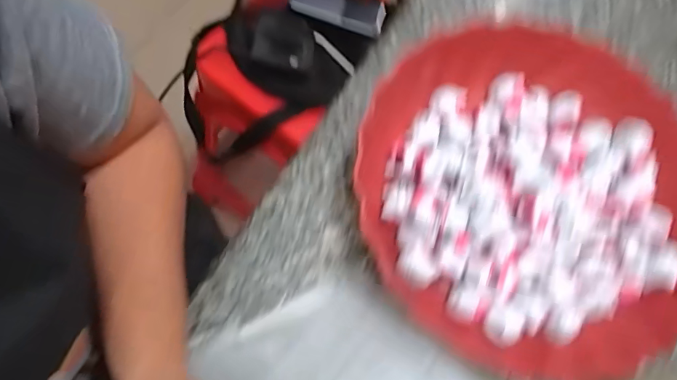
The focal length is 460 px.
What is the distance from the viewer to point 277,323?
0.957 ft

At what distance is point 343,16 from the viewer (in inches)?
25.33

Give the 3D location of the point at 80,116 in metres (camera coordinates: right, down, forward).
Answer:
(-0.140, -0.039, 0.254)

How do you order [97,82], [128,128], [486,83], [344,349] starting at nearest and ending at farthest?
[97,82] < [344,349] < [128,128] < [486,83]

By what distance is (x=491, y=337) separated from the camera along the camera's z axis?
291 mm

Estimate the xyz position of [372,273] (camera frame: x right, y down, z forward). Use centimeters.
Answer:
(2.3, 5.7, 30.9)

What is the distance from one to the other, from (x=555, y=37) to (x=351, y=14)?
0.361 metres

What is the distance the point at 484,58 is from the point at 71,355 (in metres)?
0.326

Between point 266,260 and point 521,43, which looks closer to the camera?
point 266,260

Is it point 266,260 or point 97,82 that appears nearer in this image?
point 97,82

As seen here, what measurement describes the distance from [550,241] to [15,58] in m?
0.313

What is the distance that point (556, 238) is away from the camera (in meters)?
0.310

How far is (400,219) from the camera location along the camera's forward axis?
30.7cm

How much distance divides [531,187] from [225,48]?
0.484m

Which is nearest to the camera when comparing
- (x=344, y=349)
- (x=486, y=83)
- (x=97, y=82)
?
(x=97, y=82)

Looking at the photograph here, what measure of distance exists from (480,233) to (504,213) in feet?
0.066

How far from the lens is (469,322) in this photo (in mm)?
295

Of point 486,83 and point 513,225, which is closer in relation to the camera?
point 513,225

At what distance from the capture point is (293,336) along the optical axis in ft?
0.951

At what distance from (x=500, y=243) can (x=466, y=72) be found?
13.4cm

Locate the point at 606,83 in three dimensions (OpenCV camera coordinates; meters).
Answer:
(0.199, -0.078, 0.348)

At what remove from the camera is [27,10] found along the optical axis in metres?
0.197

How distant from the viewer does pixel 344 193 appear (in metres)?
0.329
